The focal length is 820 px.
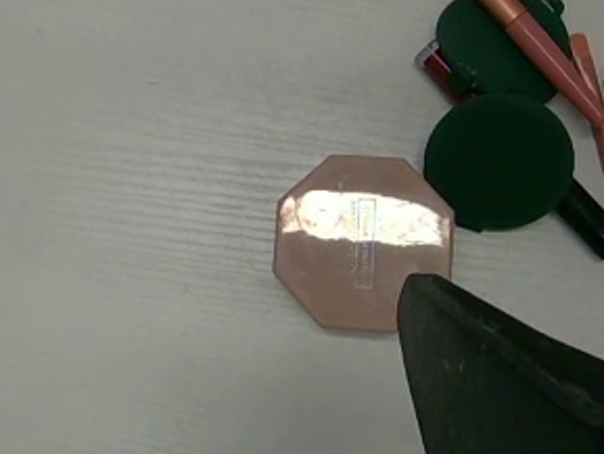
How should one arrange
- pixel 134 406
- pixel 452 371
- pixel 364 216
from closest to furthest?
1. pixel 452 371
2. pixel 364 216
3. pixel 134 406

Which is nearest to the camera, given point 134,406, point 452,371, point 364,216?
point 452,371

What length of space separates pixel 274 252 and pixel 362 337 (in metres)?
0.052

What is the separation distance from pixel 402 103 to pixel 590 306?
4.07 inches

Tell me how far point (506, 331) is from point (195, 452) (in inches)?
8.95

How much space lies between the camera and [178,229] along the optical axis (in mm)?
328

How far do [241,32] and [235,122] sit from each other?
0.038m

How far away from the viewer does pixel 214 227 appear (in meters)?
0.328

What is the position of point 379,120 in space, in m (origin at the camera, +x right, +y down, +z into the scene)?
(0.030, -0.042, 0.330)

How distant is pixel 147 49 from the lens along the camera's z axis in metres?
0.336

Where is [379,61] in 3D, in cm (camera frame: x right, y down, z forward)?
(3.0, -6.6, 33.3)

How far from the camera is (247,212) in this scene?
328 millimetres

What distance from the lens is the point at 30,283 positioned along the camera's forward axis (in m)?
0.327

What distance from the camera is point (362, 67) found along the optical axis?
0.332 m

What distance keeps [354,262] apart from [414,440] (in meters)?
0.074

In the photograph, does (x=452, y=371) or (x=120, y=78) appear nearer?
(x=452, y=371)

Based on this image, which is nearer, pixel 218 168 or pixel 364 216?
pixel 364 216

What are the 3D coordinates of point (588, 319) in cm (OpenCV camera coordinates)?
(10.5, 3.4, 32.1)

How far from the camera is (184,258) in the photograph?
32.7 centimetres

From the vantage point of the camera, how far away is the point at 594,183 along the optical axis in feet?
1.069

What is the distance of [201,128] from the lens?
33.2cm

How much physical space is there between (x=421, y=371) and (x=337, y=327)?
15.7 centimetres
